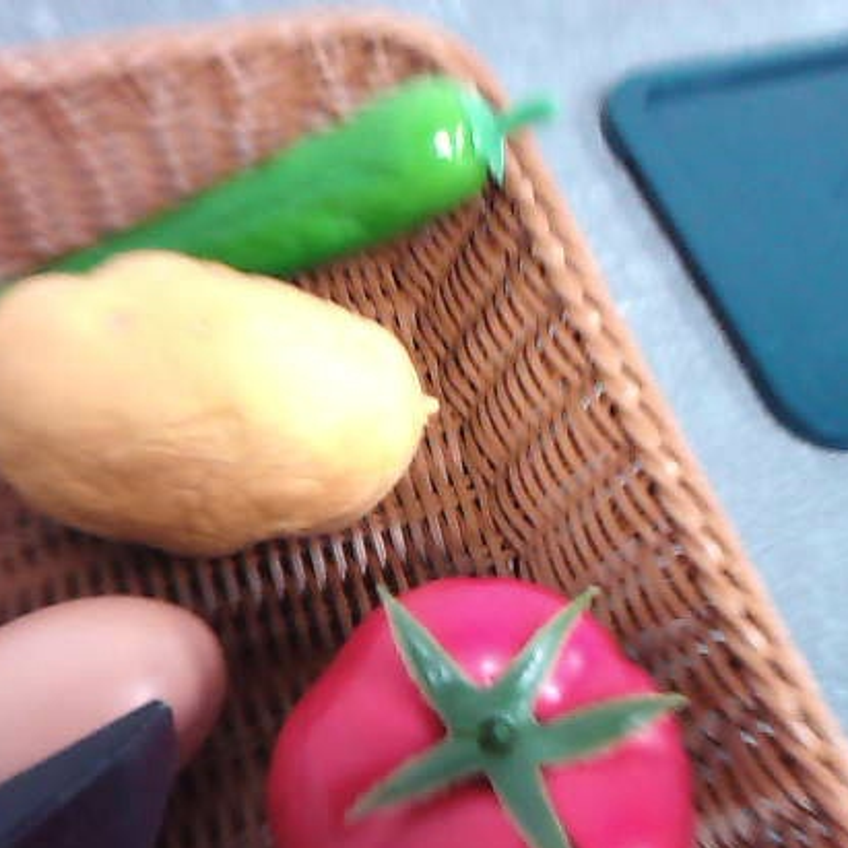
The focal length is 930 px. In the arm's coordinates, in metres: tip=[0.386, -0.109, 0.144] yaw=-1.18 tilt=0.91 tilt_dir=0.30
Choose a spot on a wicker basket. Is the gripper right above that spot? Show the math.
Wicker basket: pixel (593, 452)
Where the gripper would land: (508, 786)
Gap right in the picture ≈ 0.022 m
Gap up in the picture ≈ 0.084 m
Picture right, in the arm's axes = (cos(yaw), sin(yaw)) = (cos(-1.18), sin(-1.18)) = (0.381, -0.925)
Picture up, in the arm's axes = (-sin(yaw), cos(yaw)) = (0.925, 0.381)
Move = gap right · picture right + gap up · picture up = 0.022 · (0.381, -0.925) + 0.084 · (0.925, 0.381) = (0.086, 0.012) m
Goal = tip + move = (0.386, -0.109) + (0.086, 0.012) = (0.472, -0.097) m
Distance to move = √(0.086² + 0.012²) = 0.087 m
Lined up (within 0.02 m)? 0.087 ≥ 0.02, so no
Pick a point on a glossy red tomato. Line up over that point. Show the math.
Glossy red tomato: pixel (483, 807)
Where the gripper would land: (508, 786)
Gap right in the picture ≈ -0.005 m
Gap up in the picture ≈ -0.003 m
Picture right, in the arm's axes = (cos(yaw), sin(yaw)) = (cos(-1.18), sin(-1.18)) = (0.381, -0.925)
Picture up, in the arm's axes = (-sin(yaw), cos(yaw)) = (0.925, 0.381)
Move = gap right · picture right + gap up · picture up = -0.005 · (0.381, -0.925) + (-0.003) · (0.925, 0.381) = (-0.005, 0.003) m
Goal = tip + move = (0.386, -0.109) + (-0.005, 0.003) = (0.381, -0.106) m
Distance to move = √((-0.005)² + 0.003²) = 0.006 m
Lined up before moving (within 0.02 m)? 0.006 < 0.02, so yes
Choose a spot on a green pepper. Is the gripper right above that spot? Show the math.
Green pepper: pixel (265, 209)
Where the gripper would land: (508, 786)
Gap right in the picture ≈ -0.061 m
Gap up in the picture ≈ 0.148 m
Picture right, in the arm's axes = (cos(yaw), sin(yaw)) = (cos(-1.18), sin(-1.18)) = (0.381, -0.925)
Picture up, in the arm's axes = (-sin(yaw), cos(yaw)) = (0.925, 0.381)
Move = gap right · picture right + gap up · picture up = -0.061 · (0.381, -0.925) + 0.148 · (0.925, 0.381) = (0.114, 0.113) m
Goal = tip + move = (0.386, -0.109) + (0.114, 0.113) = (0.500, 0.004) m
Distance to move = √(0.114² + 0.113²) = 0.161 m
Lined up (within 0.02 m)? 0.161 ≥ 0.02, so no
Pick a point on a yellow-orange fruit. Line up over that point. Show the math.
Yellow-orange fruit: pixel (188, 403)
Where the gripper would land: (508, 786)
Gap right in the picture ≈ -0.065 m
Gap up in the picture ≈ 0.076 m
Picture right, in the arm's axes = (cos(yaw), sin(yaw)) = (cos(-1.18), sin(-1.18)) = (0.381, -0.925)
Picture up, in the arm's axes = (-sin(yaw), cos(yaw)) = (0.925, 0.381)
Move = gap right · picture right + gap up · picture up = -0.065 · (0.381, -0.925) + 0.076 · (0.925, 0.381) = (0.046, 0.089) m
Goal = tip + move = (0.386, -0.109) + (0.046, 0.089) = (0.432, -0.020) m
Distance to move = √(0.046² + 0.089²) = 0.100 m
Lined up before moving (within 0.02 m)? 0.100 ≥ 0.02, so no
